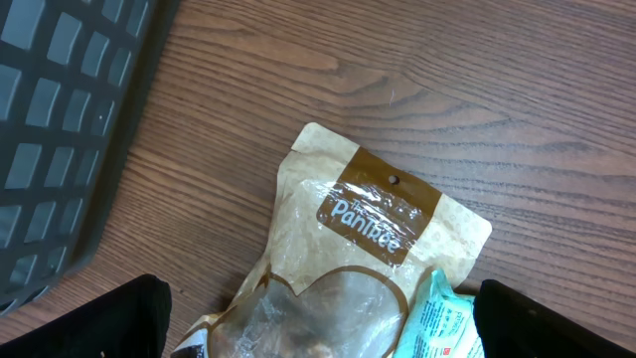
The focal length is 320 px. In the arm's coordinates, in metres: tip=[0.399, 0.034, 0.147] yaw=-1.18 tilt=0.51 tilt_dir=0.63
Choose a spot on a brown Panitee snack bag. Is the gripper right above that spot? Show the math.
Brown Panitee snack bag: pixel (370, 229)
Spot straight below the gripper: (341, 236)
Error right in the image ≈ 0.019 m
Error up in the image ≈ 0.005 m
Image right, in the arm's axes = (cos(yaw), sin(yaw)) = (cos(-1.18), sin(-1.18)) = (0.381, -0.925)
Image up, in the arm's axes = (-sin(yaw), cos(yaw)) = (0.925, 0.381)
Move = error right × image right + error up × image up = 0.019 × (0.381, -0.925) + 0.005 × (0.925, 0.381) = (0.012, -0.016) m
New position = tip + move = (0.399, 0.034) + (0.012, -0.016) = (0.411, 0.018) m
Length of the move = √(0.012² + (-0.016)²) = 0.02000 m
Lined up (within 0.02 m)? 0.02000 ≥ 0.02, so no
